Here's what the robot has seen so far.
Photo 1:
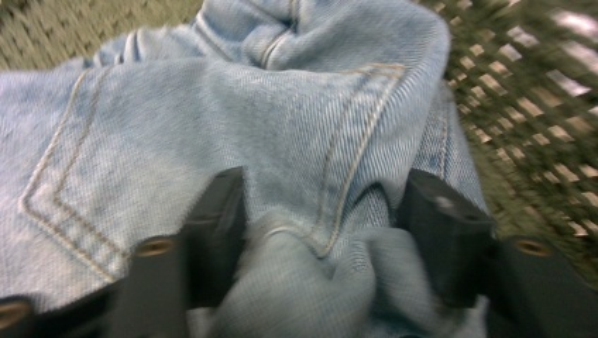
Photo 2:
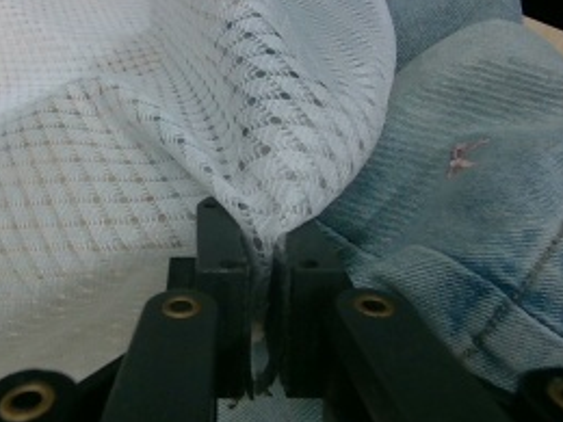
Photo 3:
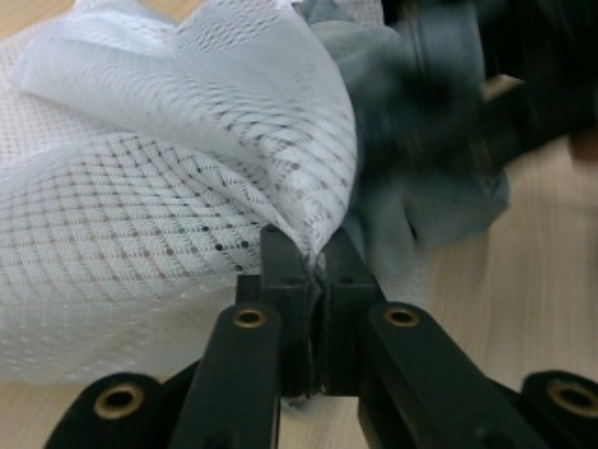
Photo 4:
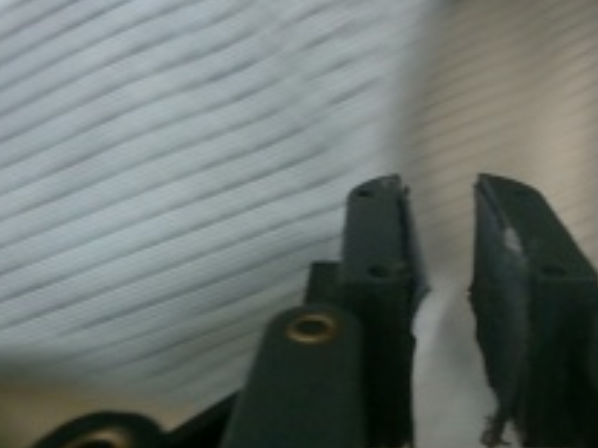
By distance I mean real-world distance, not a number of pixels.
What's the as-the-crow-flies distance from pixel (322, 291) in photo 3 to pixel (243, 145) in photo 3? around 5.2 centimetres
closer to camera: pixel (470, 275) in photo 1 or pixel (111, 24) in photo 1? pixel (470, 275) in photo 1
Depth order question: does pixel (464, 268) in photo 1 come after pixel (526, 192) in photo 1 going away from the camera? no
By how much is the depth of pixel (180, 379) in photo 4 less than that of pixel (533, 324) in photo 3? 8.0 centimetres
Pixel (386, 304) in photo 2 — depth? around 7.3 centimetres
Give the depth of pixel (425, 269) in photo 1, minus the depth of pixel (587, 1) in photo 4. -11.1 centimetres
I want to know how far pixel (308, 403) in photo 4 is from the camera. around 6.1 centimetres
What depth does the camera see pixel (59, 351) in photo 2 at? around 13.7 centimetres
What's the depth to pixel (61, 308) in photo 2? around 13.2 centimetres
